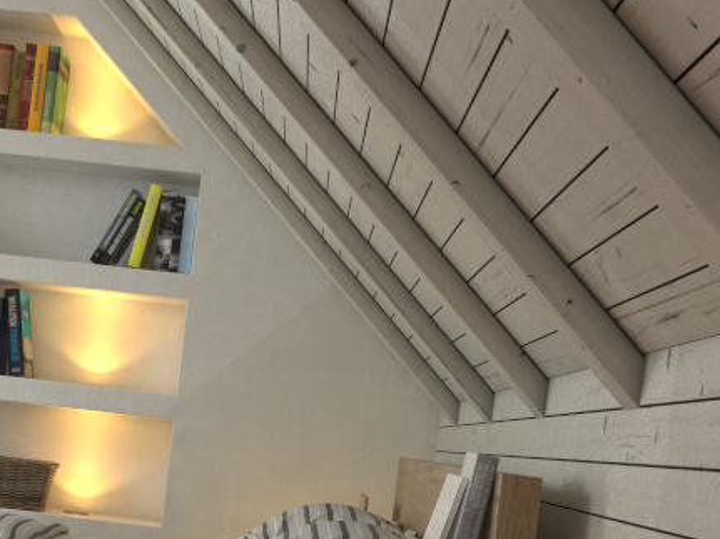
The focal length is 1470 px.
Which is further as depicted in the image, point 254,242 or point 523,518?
point 254,242

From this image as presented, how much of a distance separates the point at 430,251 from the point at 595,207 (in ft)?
2.78

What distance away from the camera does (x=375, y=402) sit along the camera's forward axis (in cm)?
385

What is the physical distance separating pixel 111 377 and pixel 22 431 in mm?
289

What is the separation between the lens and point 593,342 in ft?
5.19

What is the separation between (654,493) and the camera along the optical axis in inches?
57.4

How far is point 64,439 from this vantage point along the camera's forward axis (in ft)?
13.1

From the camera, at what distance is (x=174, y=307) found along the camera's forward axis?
4.06 metres

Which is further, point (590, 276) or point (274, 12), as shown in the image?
point (274, 12)

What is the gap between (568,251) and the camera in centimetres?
155

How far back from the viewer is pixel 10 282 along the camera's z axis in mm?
3939

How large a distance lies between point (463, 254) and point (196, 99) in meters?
1.51

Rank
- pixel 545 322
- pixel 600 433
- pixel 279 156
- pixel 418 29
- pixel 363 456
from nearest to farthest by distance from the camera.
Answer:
pixel 418 29
pixel 600 433
pixel 545 322
pixel 279 156
pixel 363 456

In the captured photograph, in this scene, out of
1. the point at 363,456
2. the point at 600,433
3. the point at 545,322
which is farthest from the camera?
the point at 363,456

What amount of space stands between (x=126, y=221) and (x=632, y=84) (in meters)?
3.02

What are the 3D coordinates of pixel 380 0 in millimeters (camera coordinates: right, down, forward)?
(17, -262, 1493)

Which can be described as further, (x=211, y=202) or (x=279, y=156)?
(x=211, y=202)

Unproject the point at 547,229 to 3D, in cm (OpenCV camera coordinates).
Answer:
(19, -4, 156)

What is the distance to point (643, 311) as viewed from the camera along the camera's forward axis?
1.46 m

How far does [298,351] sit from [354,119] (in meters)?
1.86

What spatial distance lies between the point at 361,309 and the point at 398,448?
0.59 metres

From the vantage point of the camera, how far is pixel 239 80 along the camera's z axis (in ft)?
9.04

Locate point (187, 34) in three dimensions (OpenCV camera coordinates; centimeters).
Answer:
(-33, -44, 283)
